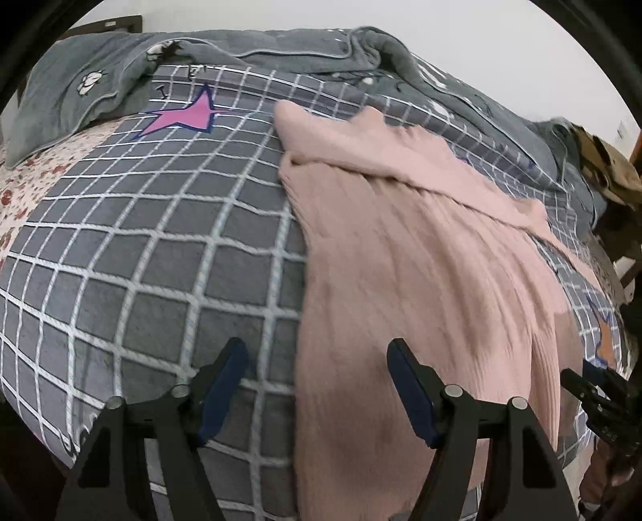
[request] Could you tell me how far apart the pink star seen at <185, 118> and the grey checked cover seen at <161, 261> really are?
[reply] 26.8 centimetres.
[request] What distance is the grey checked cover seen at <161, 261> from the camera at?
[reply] 12.8 centimetres.
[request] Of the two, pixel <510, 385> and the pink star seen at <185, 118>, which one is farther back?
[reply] The pink star seen at <185, 118>.
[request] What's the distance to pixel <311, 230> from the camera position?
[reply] 16.1 centimetres.
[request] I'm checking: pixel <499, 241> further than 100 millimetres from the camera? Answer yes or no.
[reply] Yes.
